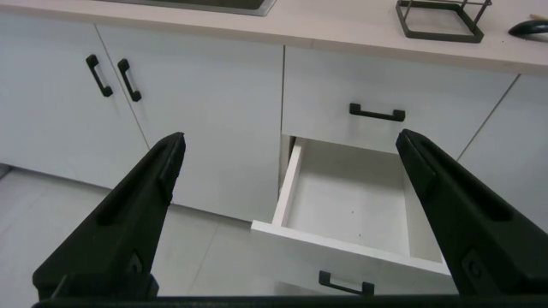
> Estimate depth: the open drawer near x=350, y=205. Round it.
71 centimetres.
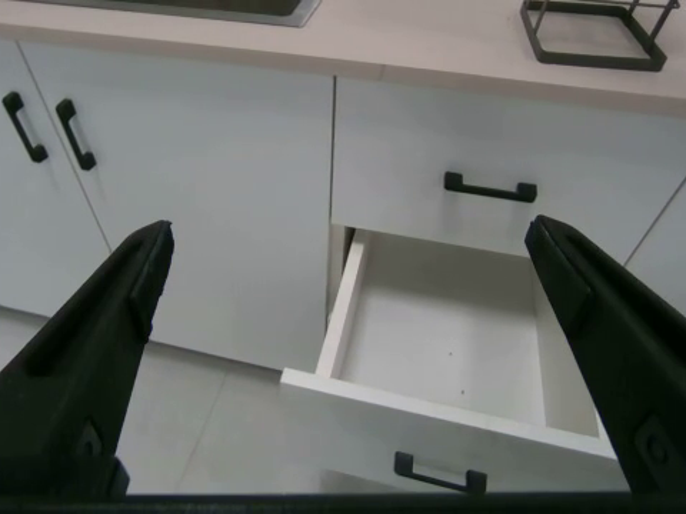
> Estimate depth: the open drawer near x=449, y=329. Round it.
73 centimetres.
